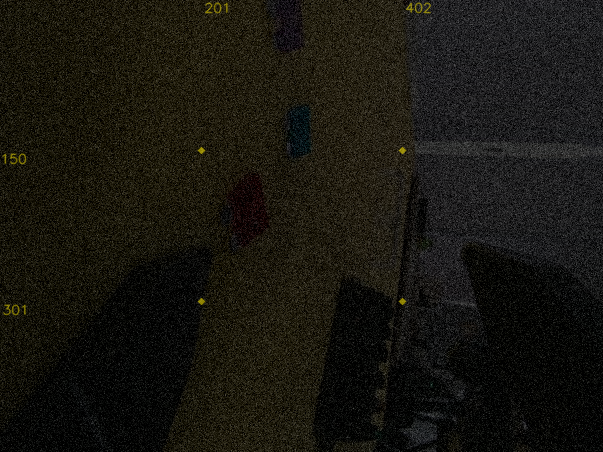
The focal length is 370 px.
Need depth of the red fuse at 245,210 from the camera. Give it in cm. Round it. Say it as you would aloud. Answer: Eleven centimetres.
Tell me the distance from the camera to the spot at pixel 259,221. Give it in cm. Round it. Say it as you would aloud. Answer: Eleven centimetres.
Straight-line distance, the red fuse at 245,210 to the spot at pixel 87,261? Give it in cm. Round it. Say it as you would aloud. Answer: Five centimetres.
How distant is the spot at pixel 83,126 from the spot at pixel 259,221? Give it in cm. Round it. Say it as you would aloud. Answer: Six centimetres.
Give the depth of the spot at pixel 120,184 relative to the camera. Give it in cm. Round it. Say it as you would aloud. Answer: Seven centimetres.
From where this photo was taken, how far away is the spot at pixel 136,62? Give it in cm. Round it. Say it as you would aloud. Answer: Seven centimetres.
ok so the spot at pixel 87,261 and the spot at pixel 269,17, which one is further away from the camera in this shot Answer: The spot at pixel 269,17.
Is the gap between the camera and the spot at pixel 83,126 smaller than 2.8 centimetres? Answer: No.
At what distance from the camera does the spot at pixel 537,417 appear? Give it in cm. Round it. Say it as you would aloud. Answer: Seven centimetres.
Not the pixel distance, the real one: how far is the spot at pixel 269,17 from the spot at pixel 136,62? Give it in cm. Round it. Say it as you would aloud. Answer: Six centimetres.
